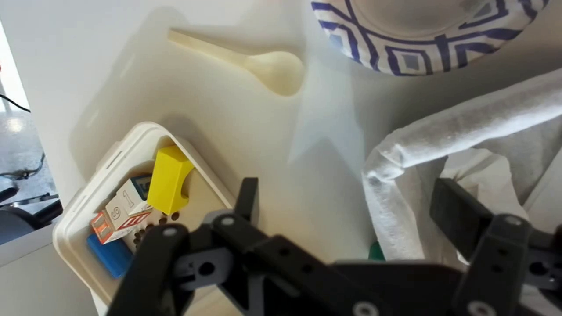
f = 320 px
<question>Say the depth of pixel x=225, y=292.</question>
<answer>About 11.4 cm</answer>
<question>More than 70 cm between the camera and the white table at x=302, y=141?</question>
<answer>No</answer>
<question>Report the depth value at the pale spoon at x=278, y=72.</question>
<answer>About 27.3 cm</answer>
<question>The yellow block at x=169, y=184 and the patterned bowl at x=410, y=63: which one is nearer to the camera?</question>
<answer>The patterned bowl</answer>
